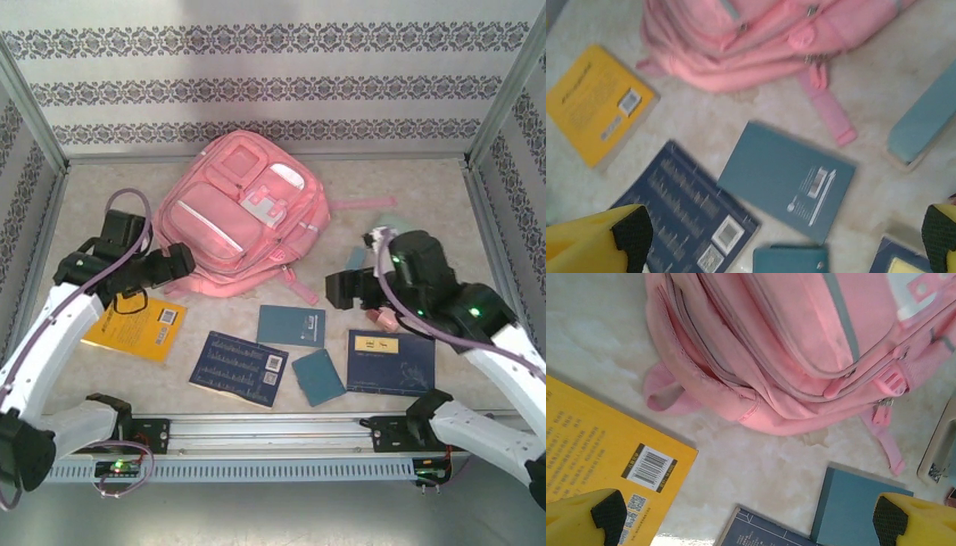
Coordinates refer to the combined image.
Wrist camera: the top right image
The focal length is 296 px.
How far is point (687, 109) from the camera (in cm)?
44.0
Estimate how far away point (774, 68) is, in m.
0.39
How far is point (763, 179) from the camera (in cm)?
35.2
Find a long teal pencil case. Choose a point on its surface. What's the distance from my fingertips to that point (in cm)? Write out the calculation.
Where the fingertips would meet: at (787, 218), depth ≈ 9.3 cm
Long teal pencil case: at (942, 105), depth ≈ 27.9 cm
Forward = object depth - fingertip depth = 27.9 - 9.3 = 18.6 cm
Right of the fingertips ≈ 14.8 cm
Down from the fingertips ≈ -3.8 cm
Distance = sqrt(forward^2 + right^2 + down^2) = sqrt(18.6^2 + 14.8^2 + (-3.8)^2) = 24.1 cm
